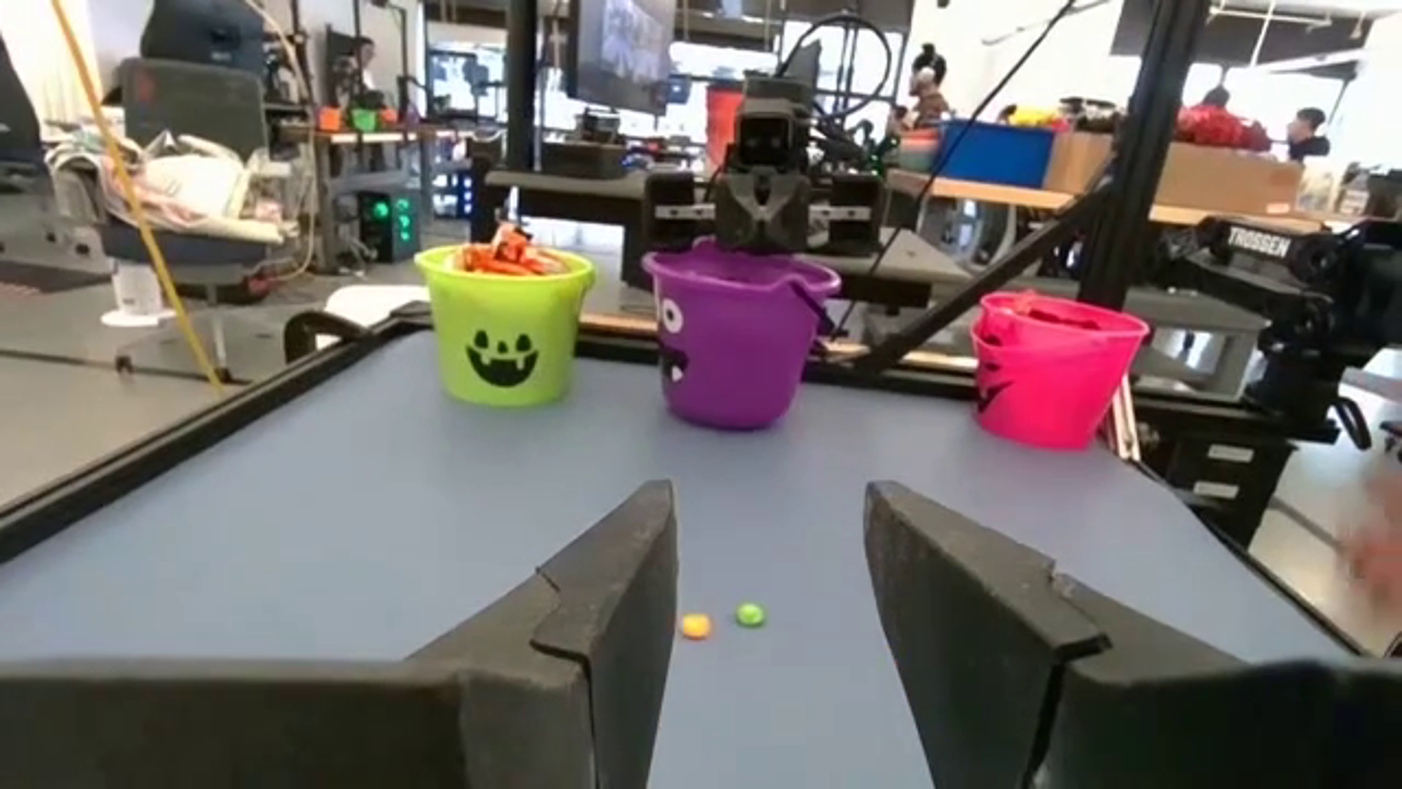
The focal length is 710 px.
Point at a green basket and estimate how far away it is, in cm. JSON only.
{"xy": [504, 316], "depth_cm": 56.8}
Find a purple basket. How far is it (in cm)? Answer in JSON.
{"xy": [741, 299], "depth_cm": 53.7}
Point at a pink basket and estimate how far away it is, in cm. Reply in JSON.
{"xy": [1054, 342], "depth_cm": 60.5}
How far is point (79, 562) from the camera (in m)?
0.363
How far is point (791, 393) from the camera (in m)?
0.614
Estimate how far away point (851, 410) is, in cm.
68.7
